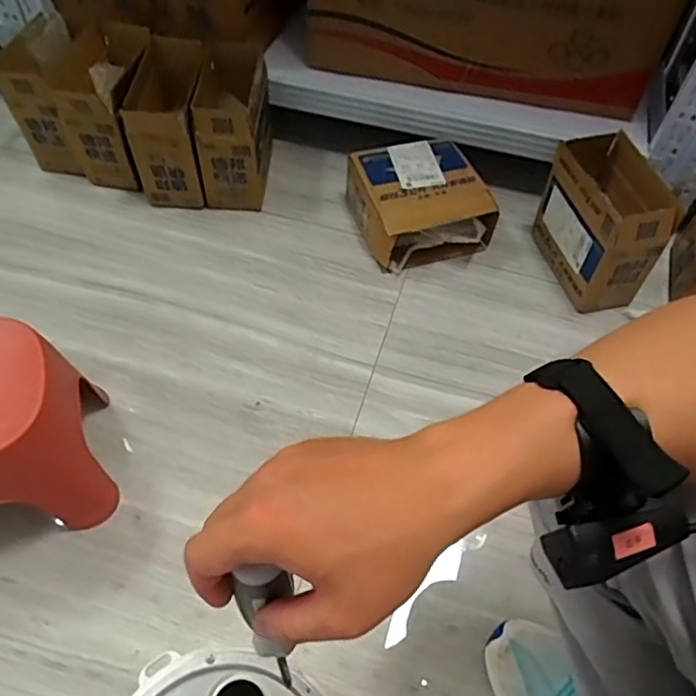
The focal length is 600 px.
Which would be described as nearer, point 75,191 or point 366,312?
point 366,312

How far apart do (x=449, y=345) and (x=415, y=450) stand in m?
0.660

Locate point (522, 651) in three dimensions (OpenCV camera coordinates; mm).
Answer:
(183, 318, 620)

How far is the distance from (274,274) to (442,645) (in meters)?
0.619

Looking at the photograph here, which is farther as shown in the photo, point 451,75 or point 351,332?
point 451,75

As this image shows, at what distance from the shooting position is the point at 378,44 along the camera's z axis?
1.102 m

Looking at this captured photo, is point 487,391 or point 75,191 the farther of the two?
point 75,191

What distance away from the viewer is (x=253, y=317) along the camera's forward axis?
95.4 cm

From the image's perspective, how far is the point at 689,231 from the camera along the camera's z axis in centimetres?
102.7

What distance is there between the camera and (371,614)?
26.3cm

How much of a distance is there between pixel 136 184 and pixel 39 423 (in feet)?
2.015

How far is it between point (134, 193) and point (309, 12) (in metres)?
0.455

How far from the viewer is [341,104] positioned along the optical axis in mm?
1146

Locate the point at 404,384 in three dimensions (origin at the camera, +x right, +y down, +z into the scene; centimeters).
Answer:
(8.3, 5.4, 88.2)

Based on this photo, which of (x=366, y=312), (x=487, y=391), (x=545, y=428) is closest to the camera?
(x=545, y=428)

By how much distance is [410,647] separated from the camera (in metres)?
0.667

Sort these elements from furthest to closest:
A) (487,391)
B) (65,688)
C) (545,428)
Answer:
(487,391) → (65,688) → (545,428)

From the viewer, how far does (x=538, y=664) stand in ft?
2.021

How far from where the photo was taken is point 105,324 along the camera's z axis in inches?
36.76

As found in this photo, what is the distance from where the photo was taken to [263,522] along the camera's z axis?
26.3cm

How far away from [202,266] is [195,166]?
0.563 feet

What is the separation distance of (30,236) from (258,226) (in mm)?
393

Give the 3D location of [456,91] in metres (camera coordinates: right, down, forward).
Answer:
(0.203, -0.481, 1.125)
